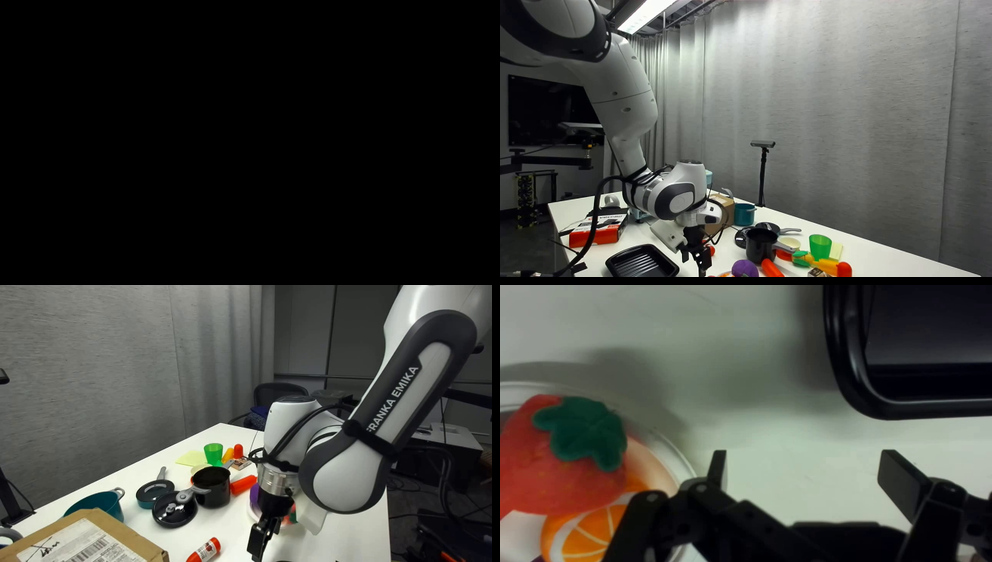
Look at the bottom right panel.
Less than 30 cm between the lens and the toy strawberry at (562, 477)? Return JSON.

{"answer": true}

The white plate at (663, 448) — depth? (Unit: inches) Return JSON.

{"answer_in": 6.6}

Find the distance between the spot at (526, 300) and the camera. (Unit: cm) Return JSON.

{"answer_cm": 14.1}

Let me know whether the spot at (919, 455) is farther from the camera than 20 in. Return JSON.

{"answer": false}

